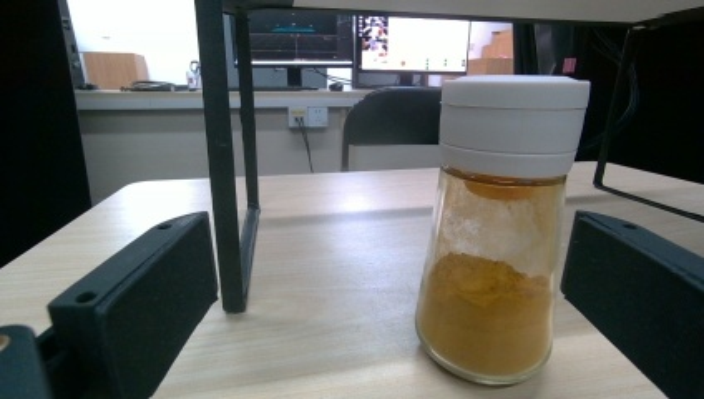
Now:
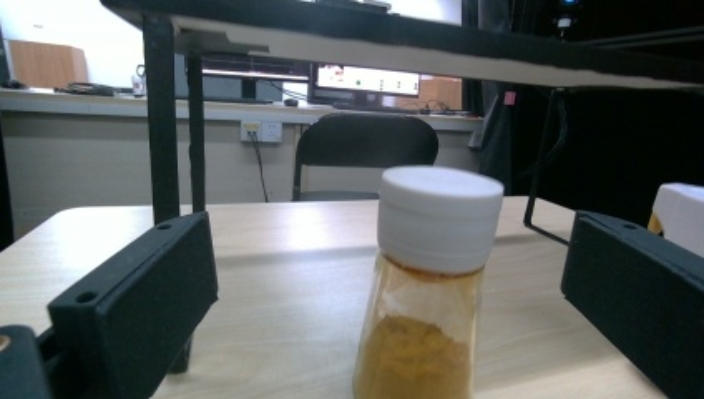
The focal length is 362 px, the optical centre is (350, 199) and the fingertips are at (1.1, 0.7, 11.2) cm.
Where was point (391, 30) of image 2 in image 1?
out of view
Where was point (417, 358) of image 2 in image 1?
[488, 288]
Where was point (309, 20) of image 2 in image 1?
out of view
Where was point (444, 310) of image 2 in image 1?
[515, 237]
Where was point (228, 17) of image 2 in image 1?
out of view
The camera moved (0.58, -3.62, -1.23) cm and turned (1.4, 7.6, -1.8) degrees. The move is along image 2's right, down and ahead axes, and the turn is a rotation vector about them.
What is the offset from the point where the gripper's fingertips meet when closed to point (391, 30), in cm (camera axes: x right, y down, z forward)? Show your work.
In image 1: out of view, so can't triangulate
Depth: about 20.6 cm
Right of the camera = (x - centre x) * depth / focal length = (391 - 350) * 20.6 / 362 = 2.3 cm
Down from the camera = (y - centre y) * depth / focal length = (30 - 199) * 20.6 / 362 = -9.6 cm
From the fingertips = (right, down, depth) - fingertips = (2.3, -9.6, 20.6) - (1.1, 0.7, 11.2) = (1.2, -10.3, 9.4) cm
If I closed now, would that point be between the fingertips? no
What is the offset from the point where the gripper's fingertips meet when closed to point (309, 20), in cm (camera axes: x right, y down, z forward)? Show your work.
In image 1: out of view, so can't triangulate
Depth: about 19.2 cm
Right of the camera = (x - centre x) * depth / focal length = (309 - 350) * 19.2 / 362 = -2.2 cm
Down from the camera = (y - centre y) * depth / focal length = (20 - 199) * 19.2 / 362 = -9.5 cm
From the fingertips = (right, down, depth) - fingertips = (-2.2, -9.5, 19.2) - (1.1, 0.7, 11.2) = (-3.3, -10.2, 8.0) cm
If I closed now, would that point be between the fingertips? no
